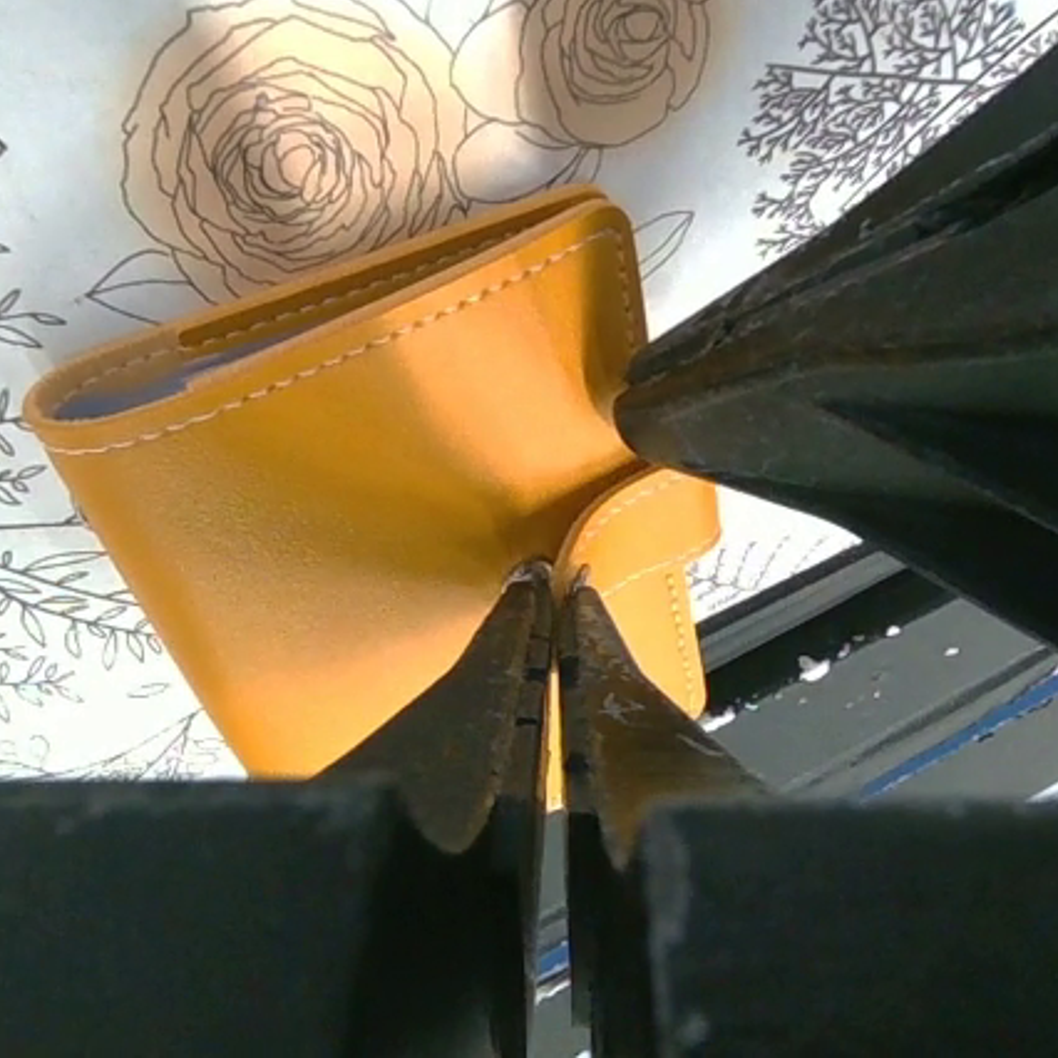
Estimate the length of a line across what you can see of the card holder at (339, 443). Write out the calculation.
True span ≈ 6.5 cm
Edges: (147, 614), (627, 451)
Span in pixels = sqrt((627 - 147)^2 + (614 - 451)^2) = 507 px
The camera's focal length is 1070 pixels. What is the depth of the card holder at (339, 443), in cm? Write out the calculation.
Depth = focal length * true span / span in pixels = 1070 * 6.5 / 507 = 13.7 cm
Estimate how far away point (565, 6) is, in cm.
12.6
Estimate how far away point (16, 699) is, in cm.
15.1
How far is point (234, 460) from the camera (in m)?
0.123
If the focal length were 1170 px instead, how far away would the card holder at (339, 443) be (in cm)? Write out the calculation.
Depth = focal length * true span / span in pixels = 1170 * 6.5 / 507 = 15.0 cm
